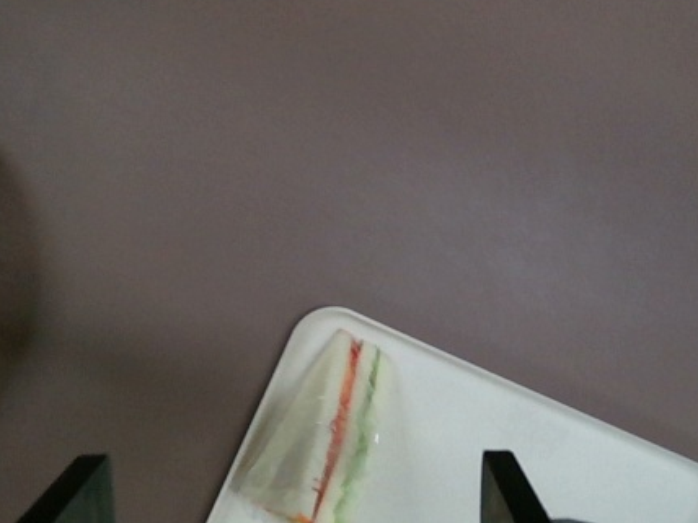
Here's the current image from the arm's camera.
- How much distance lies between the cream tray at column 587, row 474 and the sandwich at column 328, row 439, point to point?
A: 5 in
B: 8 in
C: 13 in
- B
- Tell me the distance between the camera and the spot at column 299, row 417.
A: 37 in
B: 10 in
C: 19 in
- C
- Give the 3D distance separating the spot at column 478, row 460 and the spot at column 654, row 4.
A: 9 in
B: 16 in
C: 6 in
- B
- What is the distance between the camera and the spot at column 654, row 4?
A: 68 in
B: 125 in
C: 20 in
D: 37 in
- C
- What's the range from the camera to the cream tray at column 587, row 474?
A: 19 in
B: 35 in
- A
